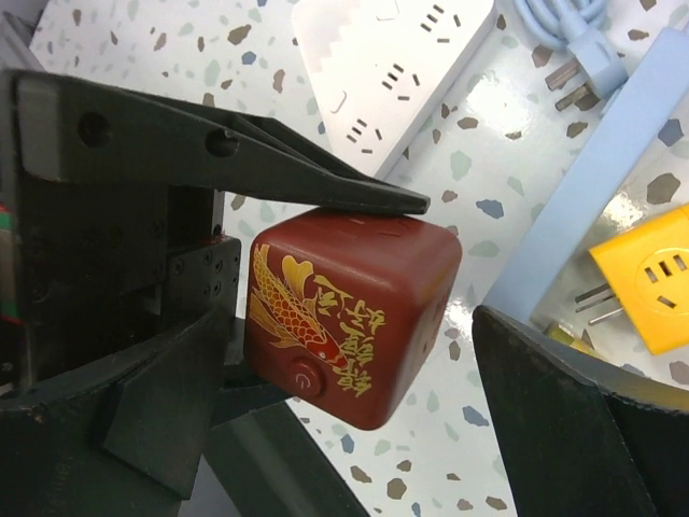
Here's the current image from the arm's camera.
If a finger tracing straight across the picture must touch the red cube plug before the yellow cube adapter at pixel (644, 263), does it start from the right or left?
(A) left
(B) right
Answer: (A) left
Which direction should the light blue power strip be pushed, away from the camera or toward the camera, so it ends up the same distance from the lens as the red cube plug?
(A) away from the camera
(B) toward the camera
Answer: (B) toward the camera
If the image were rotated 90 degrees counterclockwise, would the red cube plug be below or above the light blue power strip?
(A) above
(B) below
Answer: (B) below
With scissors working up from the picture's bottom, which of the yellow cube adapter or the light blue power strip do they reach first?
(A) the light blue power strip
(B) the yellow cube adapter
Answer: (B) the yellow cube adapter
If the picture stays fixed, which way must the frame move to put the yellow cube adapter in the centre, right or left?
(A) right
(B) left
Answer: (A) right
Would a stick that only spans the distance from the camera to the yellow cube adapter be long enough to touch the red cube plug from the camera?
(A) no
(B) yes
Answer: (B) yes
